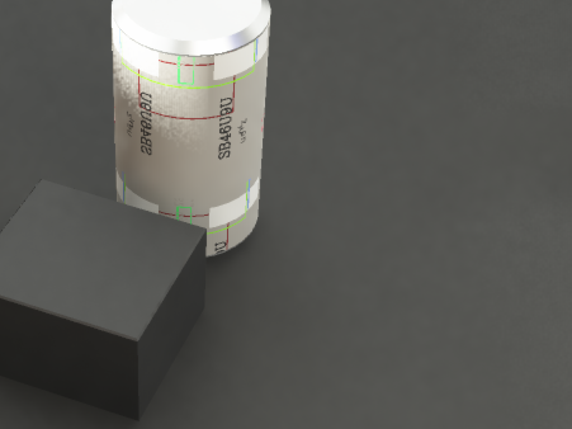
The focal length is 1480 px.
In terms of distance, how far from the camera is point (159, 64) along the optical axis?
0.604 m

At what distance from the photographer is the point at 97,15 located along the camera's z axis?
2.677ft

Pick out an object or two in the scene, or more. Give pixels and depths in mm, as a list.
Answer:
- can (190,95): 612 mm

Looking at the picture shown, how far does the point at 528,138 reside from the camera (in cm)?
76.0

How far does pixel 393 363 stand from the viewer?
2.101 ft

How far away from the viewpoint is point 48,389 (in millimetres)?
615

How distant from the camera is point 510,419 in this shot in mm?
621

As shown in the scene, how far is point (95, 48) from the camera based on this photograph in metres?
0.794

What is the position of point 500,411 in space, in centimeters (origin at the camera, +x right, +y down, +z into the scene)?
(9.1, 8.3, 62.4)

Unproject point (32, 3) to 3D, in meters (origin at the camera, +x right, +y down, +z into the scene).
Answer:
(-0.139, -0.116, 0.821)

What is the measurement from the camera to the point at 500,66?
80.5cm
